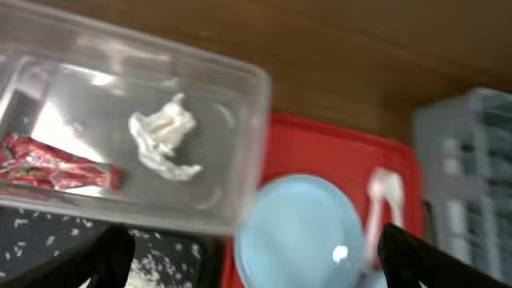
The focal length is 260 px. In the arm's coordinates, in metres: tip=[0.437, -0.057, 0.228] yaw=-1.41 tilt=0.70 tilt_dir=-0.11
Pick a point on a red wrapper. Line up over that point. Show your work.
Red wrapper: at (38, 165)
Spot straight below the gripper: (211, 210)
Gap right in the picture ≈ -0.202 m
Gap up in the picture ≈ 0.050 m
Picture right, in the arm's axes = (cos(yaw), sin(yaw)) = (cos(-1.41), sin(-1.41)) = (0.160, -0.987)
Picture up, in the arm's axes = (-sin(yaw), cos(yaw)) = (0.987, 0.160)
Move = gap right × picture right + gap up × picture up = -0.202 × (0.160, -0.987) + 0.050 × (0.987, 0.160) = (0.017, 0.207) m
New position = tip + move = (0.437, -0.057) + (0.017, 0.207) = (0.454, 0.150) m
Distance to move = √(0.017² + 0.207²) = 0.208 m
Already lined up (within 0.02 m)? 0.208 ≥ 0.02, so no
